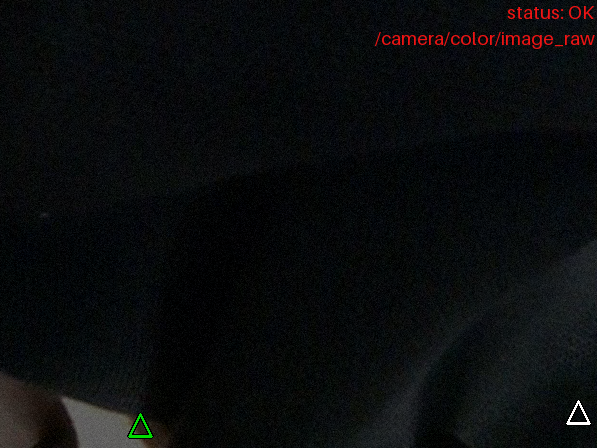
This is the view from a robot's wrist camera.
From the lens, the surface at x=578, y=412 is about 0.12 m away.
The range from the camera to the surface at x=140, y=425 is 0.10 m.
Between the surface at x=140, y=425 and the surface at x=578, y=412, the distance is 0.08 m.
